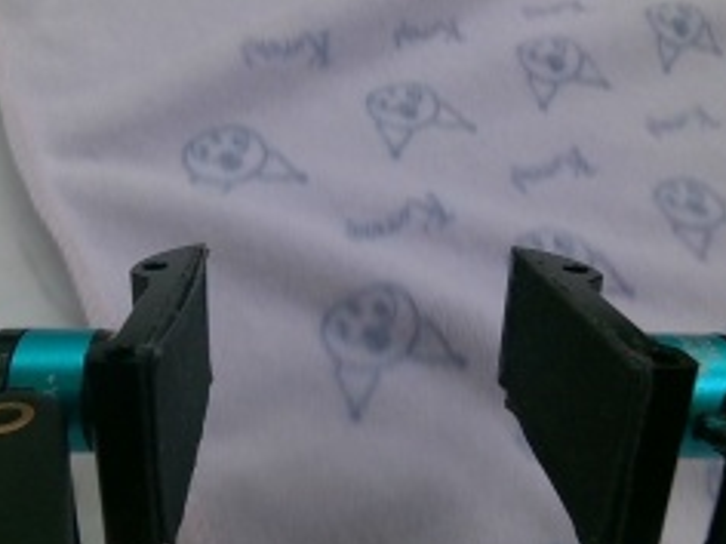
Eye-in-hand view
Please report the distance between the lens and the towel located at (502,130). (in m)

About 0.194 m.

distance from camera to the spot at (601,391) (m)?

About 0.078 m.

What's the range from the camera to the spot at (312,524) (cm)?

About 11.7 cm.

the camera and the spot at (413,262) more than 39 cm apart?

No.

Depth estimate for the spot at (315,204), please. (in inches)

About 6.3 in.

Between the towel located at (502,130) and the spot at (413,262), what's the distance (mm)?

About 60 mm.

